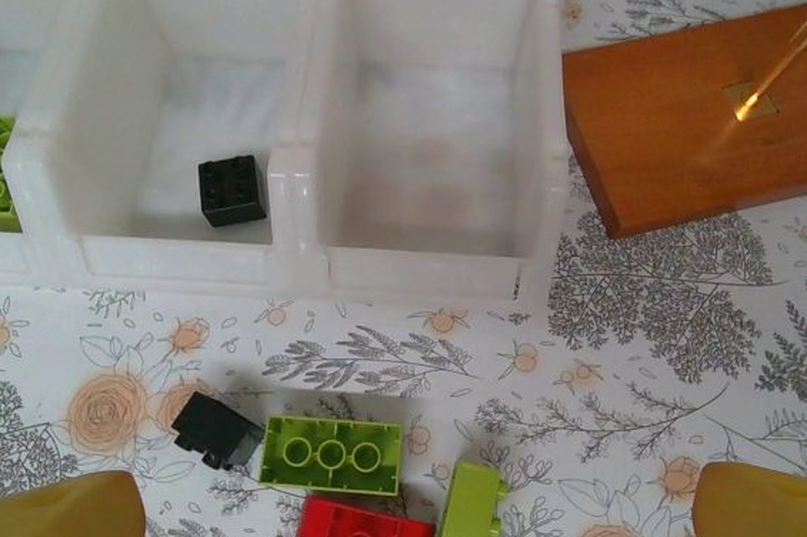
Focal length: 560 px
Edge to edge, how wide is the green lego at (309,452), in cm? About 3.1 cm.
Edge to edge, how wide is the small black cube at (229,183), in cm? About 3.2 cm.
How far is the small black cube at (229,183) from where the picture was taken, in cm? About 30.7 cm.
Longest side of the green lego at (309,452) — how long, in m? About 0.064 m.
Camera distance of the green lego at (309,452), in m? About 0.262 m.
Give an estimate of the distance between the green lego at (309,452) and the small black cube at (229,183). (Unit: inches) About 6.0 in.
